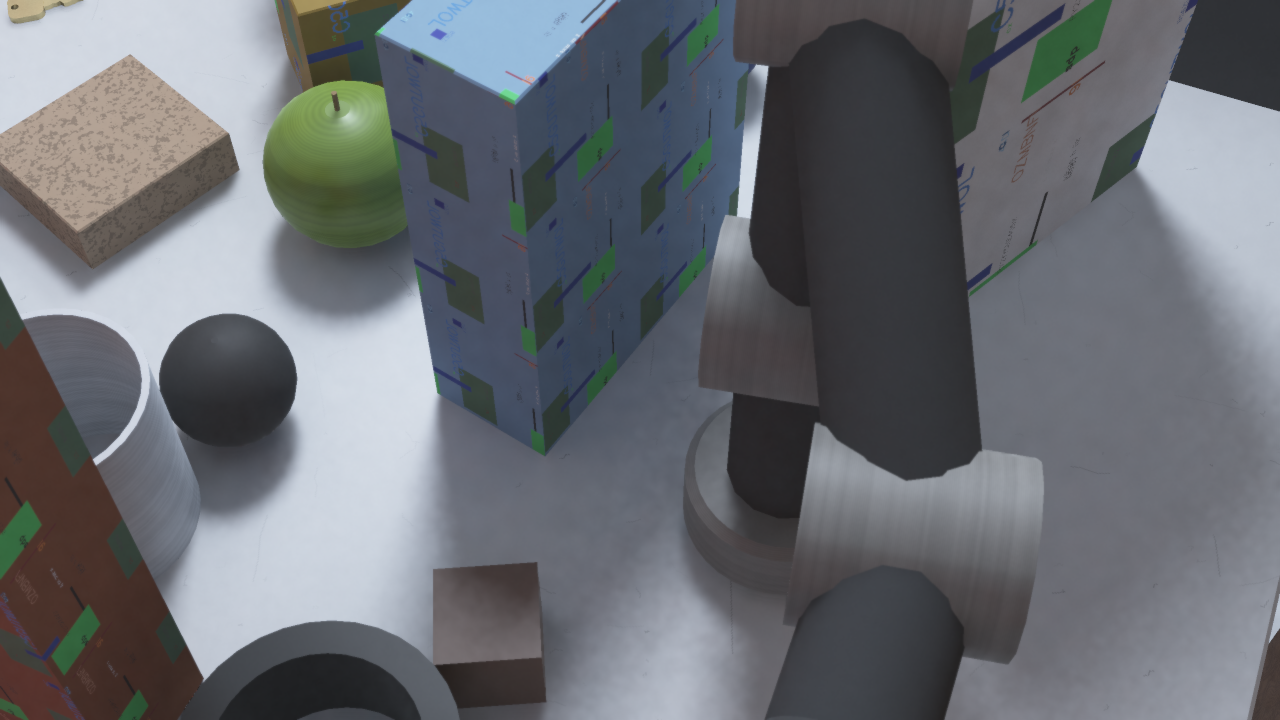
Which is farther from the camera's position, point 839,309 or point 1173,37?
point 1173,37

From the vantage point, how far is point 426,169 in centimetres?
58.5

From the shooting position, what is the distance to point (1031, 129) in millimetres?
670

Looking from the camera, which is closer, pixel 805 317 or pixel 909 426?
pixel 909 426

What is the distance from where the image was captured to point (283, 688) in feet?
1.974

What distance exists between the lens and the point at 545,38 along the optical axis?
54.1 cm

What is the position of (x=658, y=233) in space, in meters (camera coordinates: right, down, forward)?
(0.008, -0.054, 0.686)

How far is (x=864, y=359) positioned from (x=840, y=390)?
13 mm

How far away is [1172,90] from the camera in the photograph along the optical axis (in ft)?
2.712

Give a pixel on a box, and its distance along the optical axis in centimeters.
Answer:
[558, 186], 58.0 centimeters

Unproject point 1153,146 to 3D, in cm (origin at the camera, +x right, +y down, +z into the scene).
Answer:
(25.5, -10.6, 80.4)

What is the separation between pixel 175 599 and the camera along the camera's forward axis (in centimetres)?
65.5

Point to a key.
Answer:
[33,9]

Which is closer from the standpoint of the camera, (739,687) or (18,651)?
(18,651)

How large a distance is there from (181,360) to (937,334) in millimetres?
334

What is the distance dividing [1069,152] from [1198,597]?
20.1 cm

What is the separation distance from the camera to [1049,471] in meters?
0.692

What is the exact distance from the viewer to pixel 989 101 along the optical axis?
0.623m

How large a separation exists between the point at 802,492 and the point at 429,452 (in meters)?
0.171
